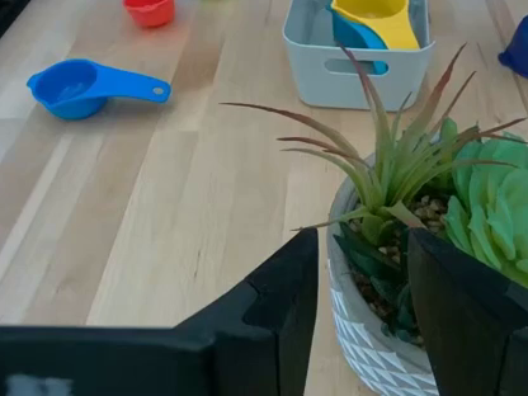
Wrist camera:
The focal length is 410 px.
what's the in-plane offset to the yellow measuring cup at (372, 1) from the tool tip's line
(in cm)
4.2cm right; 7.7cm up.
